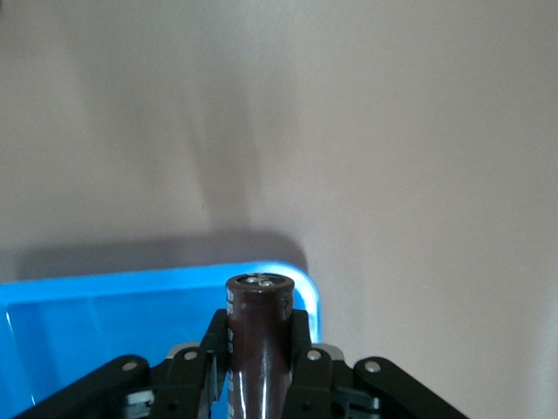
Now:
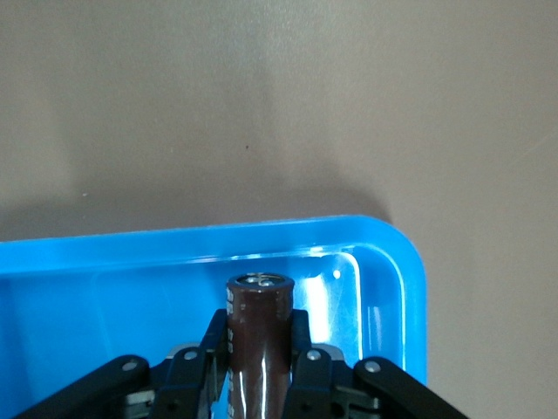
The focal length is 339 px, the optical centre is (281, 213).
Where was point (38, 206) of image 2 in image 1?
[52, 255]
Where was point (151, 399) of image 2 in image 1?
on the gripper
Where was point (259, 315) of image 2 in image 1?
moved
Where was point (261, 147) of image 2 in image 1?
[211, 209]
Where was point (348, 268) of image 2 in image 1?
hidden
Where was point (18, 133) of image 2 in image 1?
[34, 206]
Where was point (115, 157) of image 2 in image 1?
[106, 219]
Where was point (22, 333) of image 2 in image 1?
[47, 341]
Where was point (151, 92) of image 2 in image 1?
[129, 174]
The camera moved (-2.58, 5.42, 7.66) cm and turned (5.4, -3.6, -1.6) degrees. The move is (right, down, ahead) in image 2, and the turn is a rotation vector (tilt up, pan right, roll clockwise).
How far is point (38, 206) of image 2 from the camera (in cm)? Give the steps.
Same point in image 1: (52, 255)
Lens distortion: small
Without the rotation = (52, 255) rotated by (-5.4, 3.6, 1.6) degrees = (77, 280)
Parallax in y = 280 - 206 = 74 px
Pixels from centre = 280 - 213 = 67 px
Depth = (focal length * move down - pixels from centre * move ahead) / parallax = (339 * 5.42 - 67 * 7.66) / 74 = (1837.38 - 513.22) / 74 = 1324.16 / 74 = 17.9 cm
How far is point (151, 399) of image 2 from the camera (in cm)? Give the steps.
Same point in image 1: it moves with the camera, so can't triangulate
Depth: about 10.6 cm
